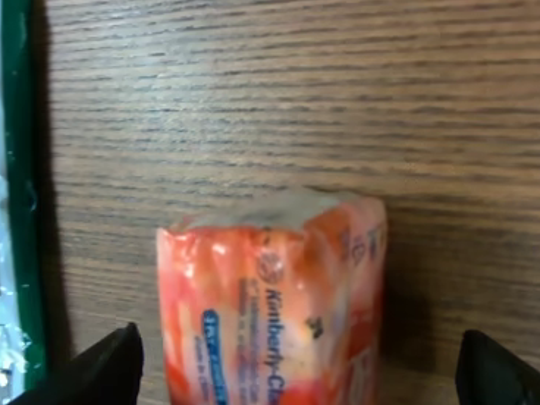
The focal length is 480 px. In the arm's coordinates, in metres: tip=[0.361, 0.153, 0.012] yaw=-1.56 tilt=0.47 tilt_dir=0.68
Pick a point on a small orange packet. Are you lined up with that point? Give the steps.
Small orange packet: pixel (269, 266)
Spot straight below the gripper: (298, 352)
Gap right in the picture ≈ 0.003 m
Gap up in the picture ≈ 0.023 m
Picture right, in the arm's axes = (cos(yaw), sin(yaw)) = (cos(-1.56), sin(-1.56)) = (0.011, -1.000)
Picture up, in the arm's axes = (-sin(yaw), cos(yaw)) = (1.000, 0.011)
Move = gap right × picture right + gap up × picture up = 0.003 × (0.011, -1.000) + 0.023 × (1.000, 0.011) = (0.023, -0.003) m
New position = tip + move = (0.361, 0.153) + (0.023, -0.003) = (0.384, 0.150) m
Length of the move = √(0.023² + (-0.003)²) = 0.023 m
Lined up (within 0.02 m)? 0.023 ≥ 0.02, so no
